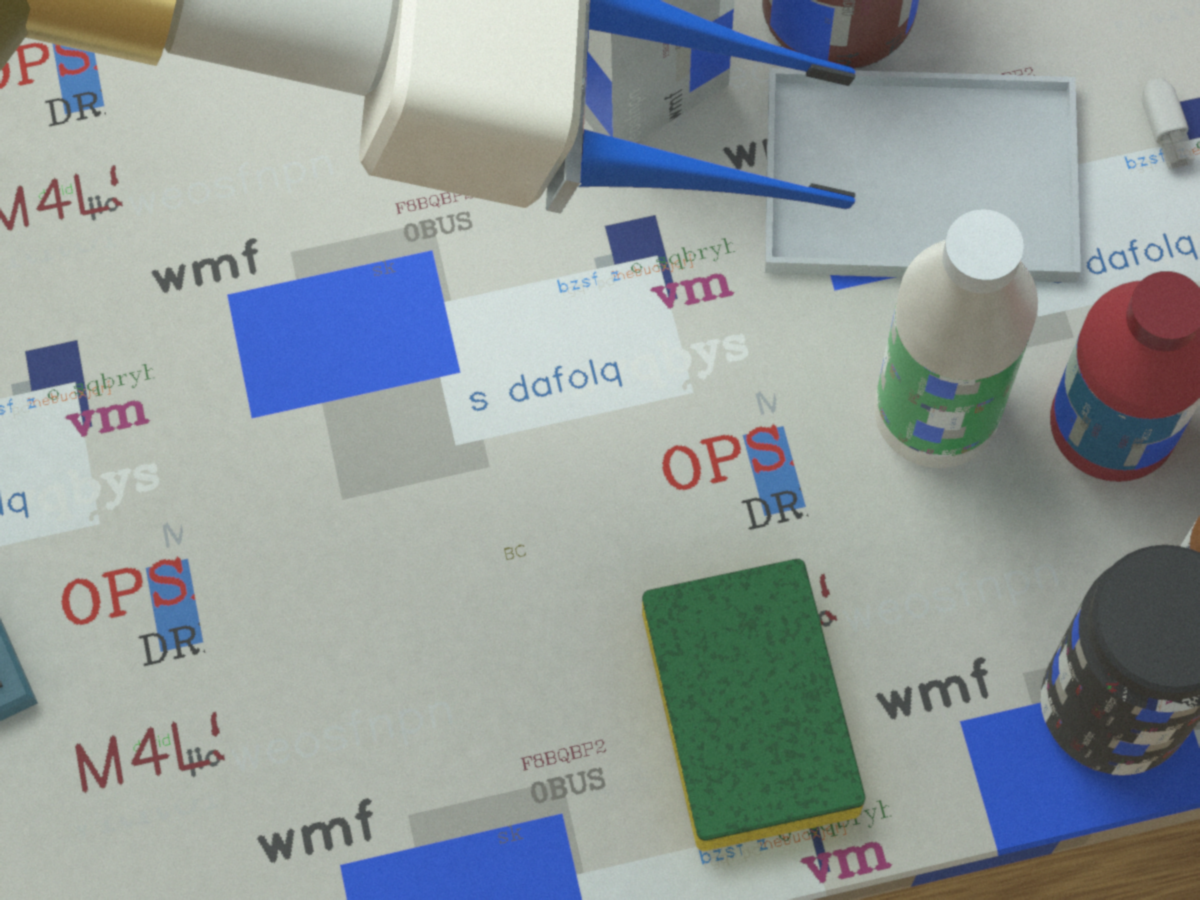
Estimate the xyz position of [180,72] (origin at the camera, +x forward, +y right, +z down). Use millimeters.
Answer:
(1229, -200, -180)

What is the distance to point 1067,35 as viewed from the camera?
48.40 inches

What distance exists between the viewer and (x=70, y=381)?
117.3cm

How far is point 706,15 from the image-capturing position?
114.5 centimetres

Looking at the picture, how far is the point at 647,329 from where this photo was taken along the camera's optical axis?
1.178 metres

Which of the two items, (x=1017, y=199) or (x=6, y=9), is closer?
(x=6, y=9)

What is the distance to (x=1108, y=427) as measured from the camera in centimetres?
109.6

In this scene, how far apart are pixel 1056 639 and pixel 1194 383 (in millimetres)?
133

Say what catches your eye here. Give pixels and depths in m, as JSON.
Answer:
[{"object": "jar", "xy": [1129, 664], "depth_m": 0.986}, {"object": "bottle", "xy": [956, 342], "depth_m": 1.033}]

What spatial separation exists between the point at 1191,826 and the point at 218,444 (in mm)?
1102

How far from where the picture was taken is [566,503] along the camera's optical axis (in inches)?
45.22

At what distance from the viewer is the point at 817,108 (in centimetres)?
121.4

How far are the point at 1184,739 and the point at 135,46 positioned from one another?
52.2 cm

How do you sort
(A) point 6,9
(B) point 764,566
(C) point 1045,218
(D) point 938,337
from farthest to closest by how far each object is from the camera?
(C) point 1045,218 > (B) point 764,566 > (D) point 938,337 > (A) point 6,9

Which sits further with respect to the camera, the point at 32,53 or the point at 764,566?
the point at 32,53

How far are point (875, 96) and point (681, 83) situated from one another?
96 millimetres

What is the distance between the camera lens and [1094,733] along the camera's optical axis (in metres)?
1.054

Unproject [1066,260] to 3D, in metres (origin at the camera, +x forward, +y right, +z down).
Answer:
(1.184, 0.214, -0.087)
